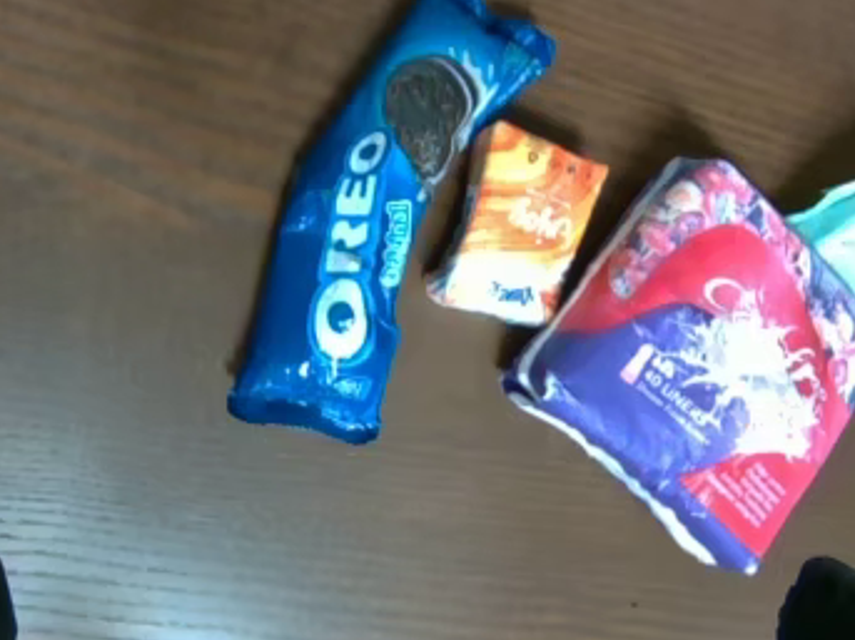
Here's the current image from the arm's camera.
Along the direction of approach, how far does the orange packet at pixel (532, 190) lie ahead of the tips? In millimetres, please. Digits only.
234
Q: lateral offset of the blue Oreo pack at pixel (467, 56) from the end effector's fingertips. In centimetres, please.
right 2.8
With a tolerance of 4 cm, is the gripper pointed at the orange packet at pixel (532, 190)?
No.
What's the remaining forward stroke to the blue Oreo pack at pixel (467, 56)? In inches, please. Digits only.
9.8
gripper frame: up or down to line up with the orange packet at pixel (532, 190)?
down
